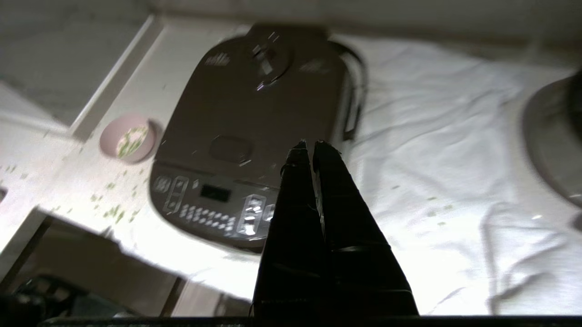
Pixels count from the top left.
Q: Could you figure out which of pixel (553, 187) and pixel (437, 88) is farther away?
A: pixel (437, 88)
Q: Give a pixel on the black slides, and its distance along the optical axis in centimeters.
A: I can't spot any black slides.
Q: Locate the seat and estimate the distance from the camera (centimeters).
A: I can't tell, because I don't see any seat.
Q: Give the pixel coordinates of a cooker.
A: (236, 113)
